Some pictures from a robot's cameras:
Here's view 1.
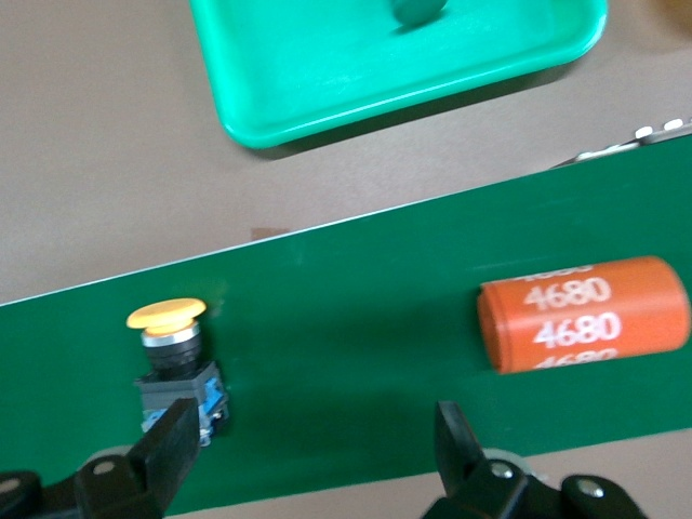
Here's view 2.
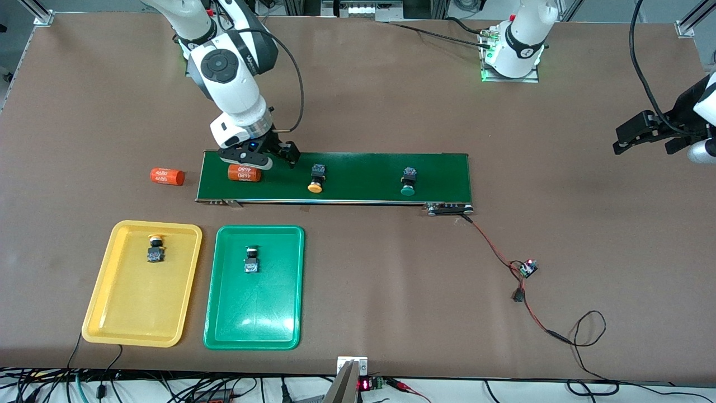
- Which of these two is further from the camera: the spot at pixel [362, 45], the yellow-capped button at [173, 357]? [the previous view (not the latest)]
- the spot at pixel [362, 45]
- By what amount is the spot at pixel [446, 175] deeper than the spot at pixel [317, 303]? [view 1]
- 2.2 inches
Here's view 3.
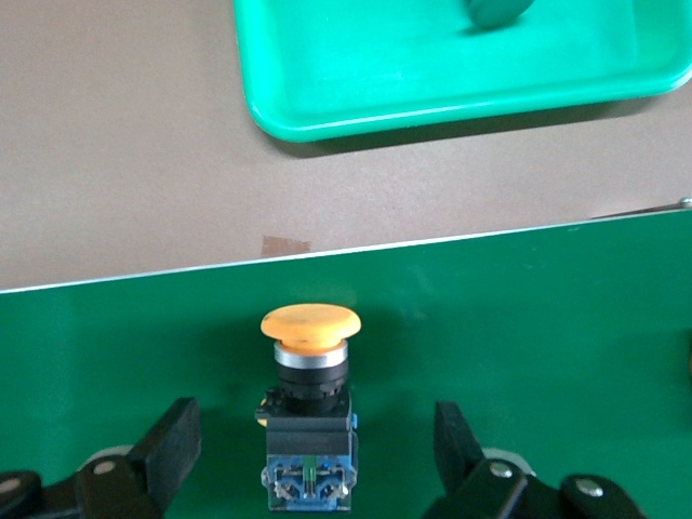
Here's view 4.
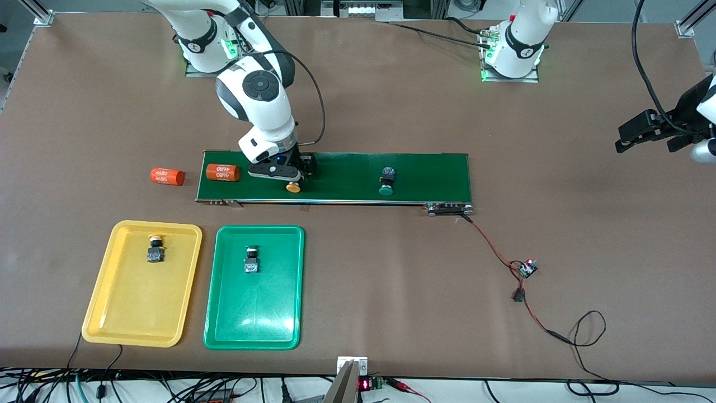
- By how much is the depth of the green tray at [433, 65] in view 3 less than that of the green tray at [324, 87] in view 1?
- 1.8 inches
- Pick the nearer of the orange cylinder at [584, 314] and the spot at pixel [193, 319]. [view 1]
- the orange cylinder at [584, 314]
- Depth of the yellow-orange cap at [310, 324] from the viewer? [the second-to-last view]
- 6.0 inches
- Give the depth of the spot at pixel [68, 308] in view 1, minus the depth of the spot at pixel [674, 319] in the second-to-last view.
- 2.7 inches
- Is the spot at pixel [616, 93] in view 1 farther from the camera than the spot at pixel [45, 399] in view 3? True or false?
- true
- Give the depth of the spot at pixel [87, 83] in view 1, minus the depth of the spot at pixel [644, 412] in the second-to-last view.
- 5.2 inches
